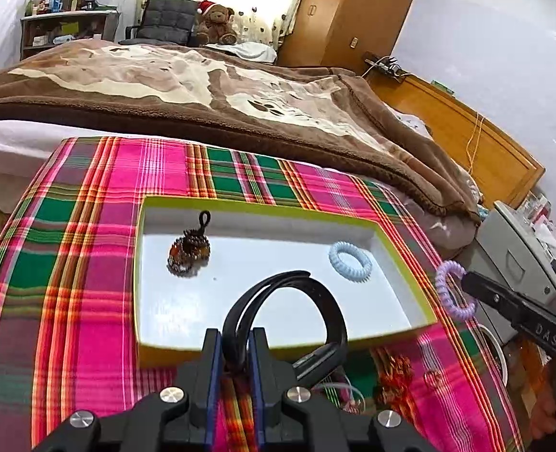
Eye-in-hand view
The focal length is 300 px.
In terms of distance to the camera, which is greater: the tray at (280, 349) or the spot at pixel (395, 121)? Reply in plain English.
In terms of distance to the camera, between the tray at (280, 349) and the spot at pixel (395, 121) the larger belongs to the spot at pixel (395, 121).
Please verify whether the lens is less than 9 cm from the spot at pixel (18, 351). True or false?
false
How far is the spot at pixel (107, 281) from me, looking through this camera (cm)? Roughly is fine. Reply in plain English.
The spot at pixel (107, 281) sits 20 cm from the camera.
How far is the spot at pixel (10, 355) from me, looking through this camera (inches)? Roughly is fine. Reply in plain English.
The estimated depth of the spot at pixel (10, 355) from the camera is 5 in.
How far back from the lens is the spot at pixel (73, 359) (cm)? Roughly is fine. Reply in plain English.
The spot at pixel (73, 359) has a depth from the camera of 14 cm.
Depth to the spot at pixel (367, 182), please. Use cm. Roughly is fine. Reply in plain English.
In this image, the depth of the spot at pixel (367, 182) is roughly 54 cm.
